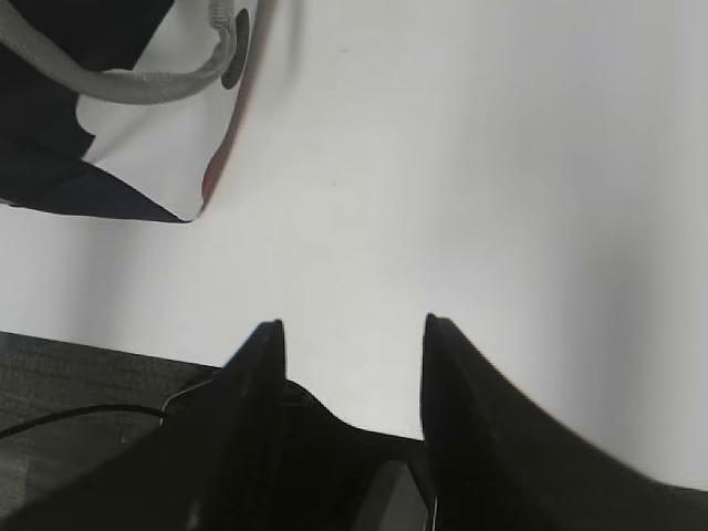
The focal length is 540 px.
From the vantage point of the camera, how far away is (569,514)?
57 mm

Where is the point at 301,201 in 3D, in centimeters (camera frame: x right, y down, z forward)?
(-4.0, -3.1, 39.3)

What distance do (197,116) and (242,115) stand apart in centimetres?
5.9

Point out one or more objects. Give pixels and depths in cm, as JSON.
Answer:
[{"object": "lunch bag", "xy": [101, 90], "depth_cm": 25.9}]

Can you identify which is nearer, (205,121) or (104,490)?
(104,490)

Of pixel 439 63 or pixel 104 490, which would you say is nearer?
pixel 104 490

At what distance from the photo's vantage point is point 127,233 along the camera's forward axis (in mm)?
420

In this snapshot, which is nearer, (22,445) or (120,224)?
(120,224)

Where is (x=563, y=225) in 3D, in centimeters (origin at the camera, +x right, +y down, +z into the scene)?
(13.5, -1.3, 35.5)

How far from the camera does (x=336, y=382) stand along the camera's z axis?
0.377 m

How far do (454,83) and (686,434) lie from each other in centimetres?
26.6

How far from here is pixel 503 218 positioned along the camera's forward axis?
363mm

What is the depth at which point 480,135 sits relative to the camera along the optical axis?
14.57 inches

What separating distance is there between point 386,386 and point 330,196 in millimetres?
139

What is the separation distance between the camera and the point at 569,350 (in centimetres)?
34.8

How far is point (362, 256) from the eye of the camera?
0.381 metres

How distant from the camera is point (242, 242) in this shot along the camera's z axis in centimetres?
40.0

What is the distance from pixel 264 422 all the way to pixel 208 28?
0.268 meters
